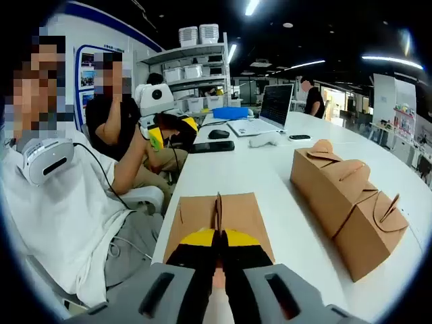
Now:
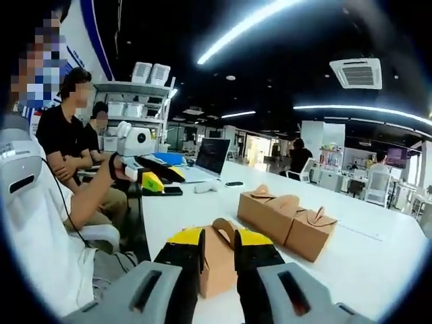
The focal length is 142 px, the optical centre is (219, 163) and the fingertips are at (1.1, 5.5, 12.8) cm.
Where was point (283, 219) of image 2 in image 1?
[341, 200]
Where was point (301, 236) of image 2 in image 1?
[356, 239]
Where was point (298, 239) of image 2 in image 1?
[351, 242]
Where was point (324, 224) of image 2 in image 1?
[391, 229]
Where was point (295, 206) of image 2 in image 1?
[364, 182]
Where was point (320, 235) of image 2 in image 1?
[379, 249]
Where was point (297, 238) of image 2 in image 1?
[350, 240]
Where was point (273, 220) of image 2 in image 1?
[328, 197]
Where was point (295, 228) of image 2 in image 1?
[353, 222]
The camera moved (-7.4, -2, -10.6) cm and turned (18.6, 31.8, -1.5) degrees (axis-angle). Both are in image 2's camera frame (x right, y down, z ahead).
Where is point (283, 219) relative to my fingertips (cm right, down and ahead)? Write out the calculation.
Match in image 1: (341, 200)
Lens distortion: too large to triangulate
Depth ≈ 29.3 cm
Right of the camera ≈ 15.1 cm
Down from the camera ≈ 13.3 cm
Offset = (right, down, depth) - fingertips = (15.1, 13.3, 29.3) - (1.1, 5.5, 12.8) = (14.0, 7.8, 16.5) cm
Is that point where the fingertips would close? no
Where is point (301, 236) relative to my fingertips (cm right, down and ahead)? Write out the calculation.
Match in image 1: (356, 239)
Lens distortion: too large to triangulate
Depth ≈ 24.9 cm
Right of the camera ≈ 18.4 cm
Down from the camera ≈ 16.5 cm
Offset = (right, down, depth) - fingertips = (18.4, 16.5, 24.9) - (1.1, 5.5, 12.8) = (17.3, 11.0, 12.1) cm
Is that point where the fingertips would close? no
